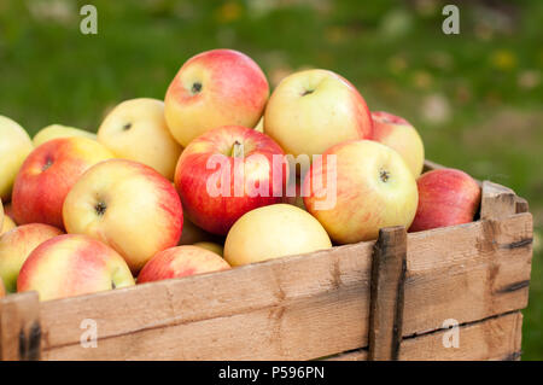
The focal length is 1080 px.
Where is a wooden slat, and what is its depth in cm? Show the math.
Position in the image: (227, 313)
Endpoints: (48, 334), (367, 296)
Span in the image = √((367 - 48)² + (334 - 296)²) = 321 px
Physical span ≈ 20.5 cm
Distance = focal length × physical span / span in the image = 1080 × 20.5 / 321 = 69.0 cm
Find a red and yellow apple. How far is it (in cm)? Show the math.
Position in the image: (126, 210)
Endpoints: (71, 188), (180, 231)
Span in the image = √((180 - 71)² + (231 - 188)²) = 117 px
Physical span ≈ 8.1 cm
Distance = focal length × physical span / span in the image = 1080 × 8.1 / 117 = 74.8 cm
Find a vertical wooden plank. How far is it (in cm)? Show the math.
Position in the image: (387, 293)
Endpoints: (383, 360), (392, 227)
Span in the image = √((392 - 383)² + (360 - 227)²) = 133 px
Physical span ≈ 9.0 cm
Distance = focal length × physical span / span in the image = 1080 × 9.0 / 133 = 73.1 cm
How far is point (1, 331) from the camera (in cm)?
63.2
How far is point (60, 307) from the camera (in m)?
0.65
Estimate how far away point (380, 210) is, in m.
0.76
